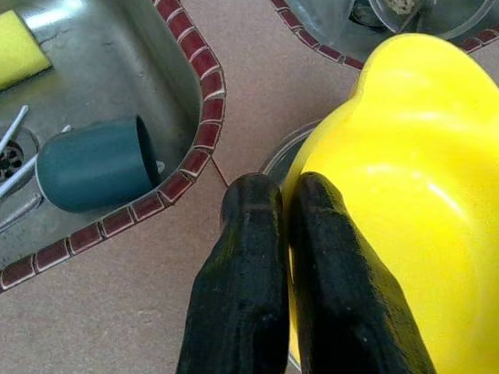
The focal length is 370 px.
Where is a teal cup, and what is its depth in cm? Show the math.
Position in the image: (93, 167)
Opposite edges: (87, 126), (103, 206)
Size in pixels = √((103 − 87)² + (206 − 126)²) = 82 px
Real size ≈ 7.3 cm
Distance from the camera = focal length × real size / size in pixels = 370 × 7.3 / 82 = 32.9 cm
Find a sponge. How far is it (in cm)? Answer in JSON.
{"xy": [0, 53], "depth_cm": 37.8}
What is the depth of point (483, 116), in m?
0.136
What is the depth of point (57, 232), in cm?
34.6
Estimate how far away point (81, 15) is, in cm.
40.6
